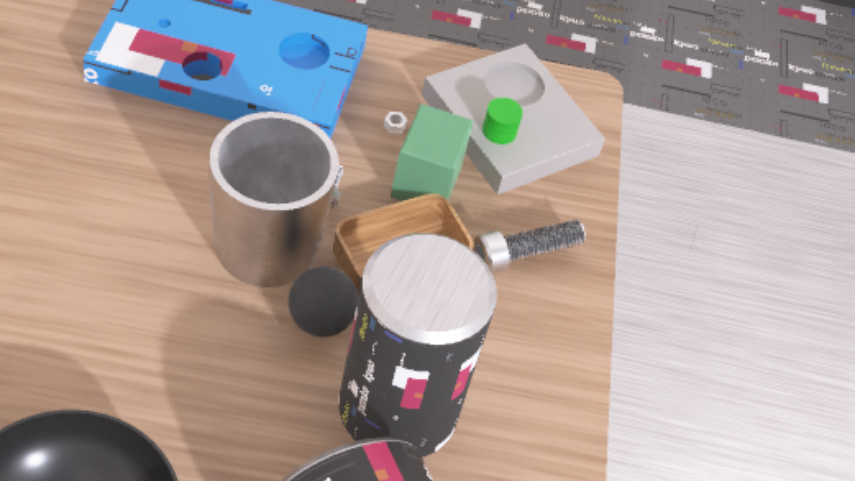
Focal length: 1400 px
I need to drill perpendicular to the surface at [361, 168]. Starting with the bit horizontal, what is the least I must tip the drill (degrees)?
roughly 90°
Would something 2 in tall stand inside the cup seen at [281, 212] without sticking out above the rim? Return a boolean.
true
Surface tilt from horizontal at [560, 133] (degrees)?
roughly 0°
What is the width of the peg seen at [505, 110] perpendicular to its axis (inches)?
roughly 1 in
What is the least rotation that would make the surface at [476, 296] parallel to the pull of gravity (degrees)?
roughly 90°
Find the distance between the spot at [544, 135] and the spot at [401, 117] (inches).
roughly 4 in
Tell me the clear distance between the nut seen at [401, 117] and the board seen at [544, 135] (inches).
roughly 1 in
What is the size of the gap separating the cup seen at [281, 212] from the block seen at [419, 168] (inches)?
roughly 2 in
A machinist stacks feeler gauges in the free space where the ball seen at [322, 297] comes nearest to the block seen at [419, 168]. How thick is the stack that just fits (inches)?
roughly 3 in
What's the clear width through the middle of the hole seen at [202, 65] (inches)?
roughly 1 in
